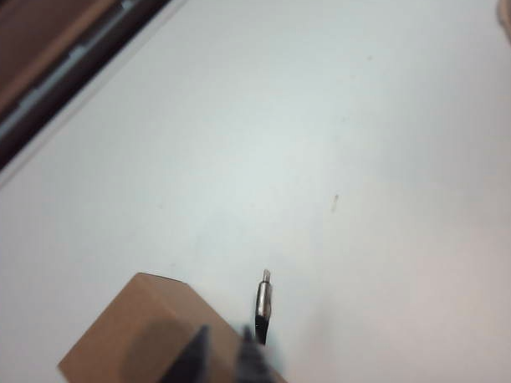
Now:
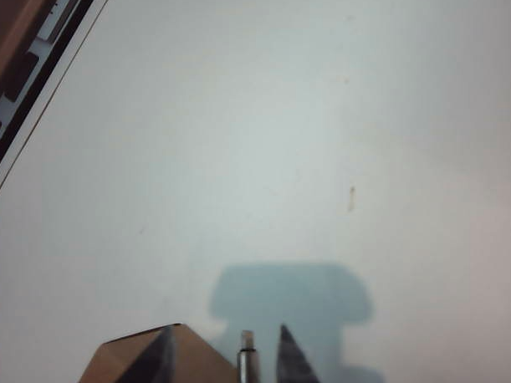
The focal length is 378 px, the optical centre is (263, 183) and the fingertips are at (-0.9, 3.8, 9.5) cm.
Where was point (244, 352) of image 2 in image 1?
[264, 283]
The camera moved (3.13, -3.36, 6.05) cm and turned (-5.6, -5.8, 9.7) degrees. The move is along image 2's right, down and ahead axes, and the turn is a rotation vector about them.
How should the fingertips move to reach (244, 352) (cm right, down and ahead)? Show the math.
Same point in image 1: (264, 283)
Lens distortion: small
Without the rotation = (264, 283) rotated by (5.6, 5.8, -9.7) degrees = (315, 240)
Shift in y = 240 - 352 = -112 px
Pixels from centre = 240 - 183 = 57 px
Depth = (focal length × move down - pixels from centre × move ahead) / shift = (378 × (-3.36) - 57 × 6.05) / (-112) = (-1270.08 - 344.85) / (-112) = -1614.93 / (-112) = 14.4 cm
Right of the camera = (x - centre x) × depth / focal length = (244 - 263) × 14.4 / 378 = -0.7 cm
Down from the camera = (y - centre y) × depth / focal length = (352 - 183) × 14.4 / 378 = 6.4 cm
Offset = (right, down, depth) - fingertips = (-0.7, 6.4, 14.4) - (-0.9, 3.8, 9.5) = (0.2, 2.6, 4.9) cm
Between the fingers? no
